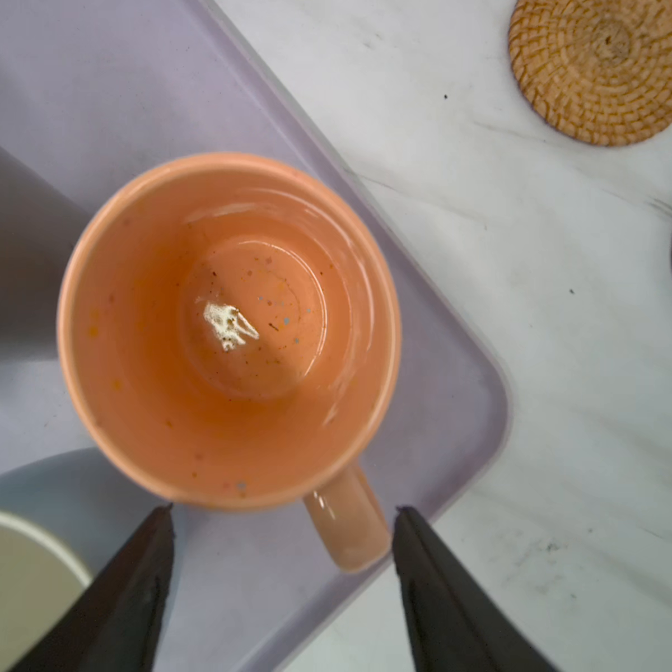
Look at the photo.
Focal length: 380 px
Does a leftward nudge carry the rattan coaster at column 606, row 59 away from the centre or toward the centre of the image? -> Toward the centre
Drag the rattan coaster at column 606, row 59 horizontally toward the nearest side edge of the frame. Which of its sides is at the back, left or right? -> Left
